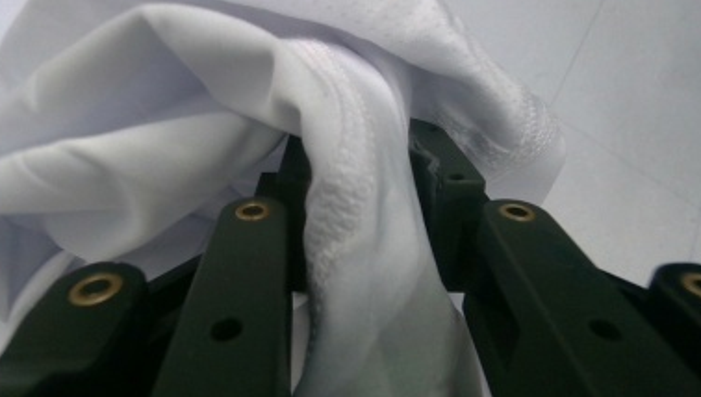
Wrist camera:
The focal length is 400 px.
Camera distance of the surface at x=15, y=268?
About 4.4 in.
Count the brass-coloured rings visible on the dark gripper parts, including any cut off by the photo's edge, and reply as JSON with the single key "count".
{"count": 4}
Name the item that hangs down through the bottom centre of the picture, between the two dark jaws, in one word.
Cloth
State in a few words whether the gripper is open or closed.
Closed on something
